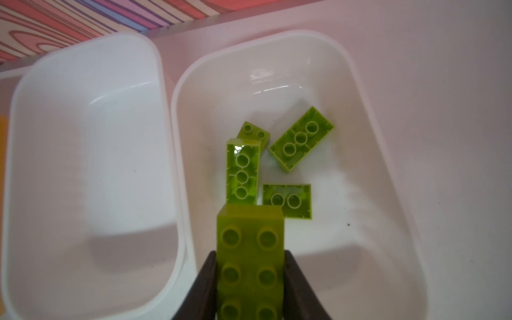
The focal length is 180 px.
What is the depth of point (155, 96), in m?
0.237
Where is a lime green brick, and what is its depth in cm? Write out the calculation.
Pixel: (290, 197)
Opposite edges: (262, 201), (311, 201)
Span in pixels = 311 - 262 = 49 px
Physical span ≈ 4.7 cm
Depth = focal length × physical span / span in pixels = 180 × 4.7 / 49 = 17.3 cm
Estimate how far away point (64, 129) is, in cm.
21.7
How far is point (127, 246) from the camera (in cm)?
20.5
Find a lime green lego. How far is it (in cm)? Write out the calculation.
Pixel: (249, 226)
Opposite edges: (216, 261), (284, 261)
Span in pixels = 284 - 216 = 68 px
Physical span ≈ 3.0 cm
Depth = focal length × physical span / span in pixels = 180 × 3.0 / 68 = 7.9 cm
